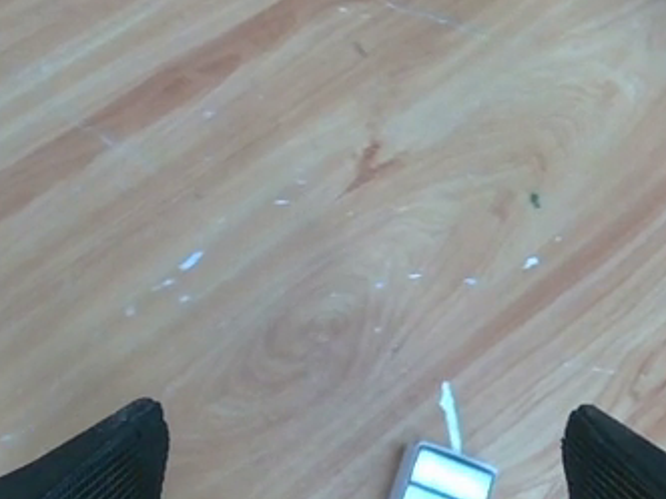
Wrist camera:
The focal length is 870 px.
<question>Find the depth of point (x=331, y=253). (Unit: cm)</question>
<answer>30.8</answer>
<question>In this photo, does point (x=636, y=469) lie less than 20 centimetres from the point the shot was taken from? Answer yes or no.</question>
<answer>yes</answer>
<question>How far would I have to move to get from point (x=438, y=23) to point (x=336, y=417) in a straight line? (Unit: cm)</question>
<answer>16.1</answer>
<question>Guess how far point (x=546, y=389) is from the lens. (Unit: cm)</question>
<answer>31.2</answer>
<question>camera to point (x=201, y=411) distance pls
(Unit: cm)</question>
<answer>28.2</answer>
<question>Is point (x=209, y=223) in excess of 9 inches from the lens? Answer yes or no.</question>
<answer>yes</answer>
